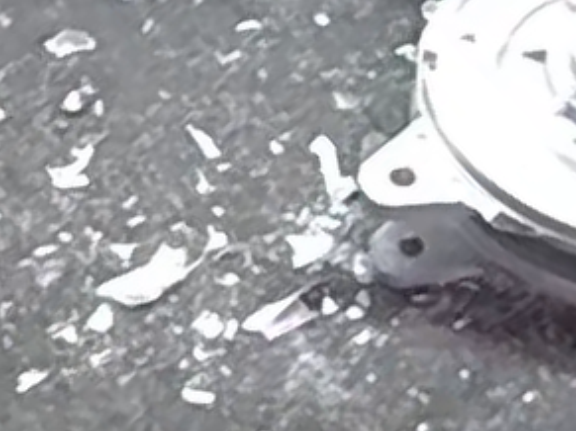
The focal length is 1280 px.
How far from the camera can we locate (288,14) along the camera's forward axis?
1.550 ft

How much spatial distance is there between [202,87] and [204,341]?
99 millimetres

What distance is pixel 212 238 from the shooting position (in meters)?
0.42

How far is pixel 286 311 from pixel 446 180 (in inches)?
2.60

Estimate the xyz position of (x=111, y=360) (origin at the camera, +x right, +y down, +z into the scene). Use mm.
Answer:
(-54, 45, 397)

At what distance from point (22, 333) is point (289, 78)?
0.13 meters

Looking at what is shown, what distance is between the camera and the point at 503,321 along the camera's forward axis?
406 millimetres

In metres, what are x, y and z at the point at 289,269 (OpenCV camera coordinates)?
(0.001, 0.018, 0.415)

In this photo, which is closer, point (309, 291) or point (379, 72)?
point (309, 291)

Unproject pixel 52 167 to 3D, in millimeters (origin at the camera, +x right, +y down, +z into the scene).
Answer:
(-79, -16, 435)

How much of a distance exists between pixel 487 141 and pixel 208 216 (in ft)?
0.31

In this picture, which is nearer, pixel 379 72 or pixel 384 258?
pixel 384 258

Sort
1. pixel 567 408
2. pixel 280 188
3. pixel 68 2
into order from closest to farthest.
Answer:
pixel 567 408 < pixel 280 188 < pixel 68 2

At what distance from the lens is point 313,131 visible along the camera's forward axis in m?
0.44

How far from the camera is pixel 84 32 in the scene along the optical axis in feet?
1.53

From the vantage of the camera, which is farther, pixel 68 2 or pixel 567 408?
pixel 68 2

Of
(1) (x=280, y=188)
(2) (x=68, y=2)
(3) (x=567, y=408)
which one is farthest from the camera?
(2) (x=68, y=2)

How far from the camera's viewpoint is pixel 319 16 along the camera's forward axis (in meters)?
0.47

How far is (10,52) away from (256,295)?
0.13 metres

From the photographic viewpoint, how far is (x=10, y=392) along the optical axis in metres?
0.39

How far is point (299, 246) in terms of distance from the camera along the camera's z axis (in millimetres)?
419

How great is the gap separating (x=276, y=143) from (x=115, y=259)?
0.227 feet

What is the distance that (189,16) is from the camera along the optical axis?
47.1cm
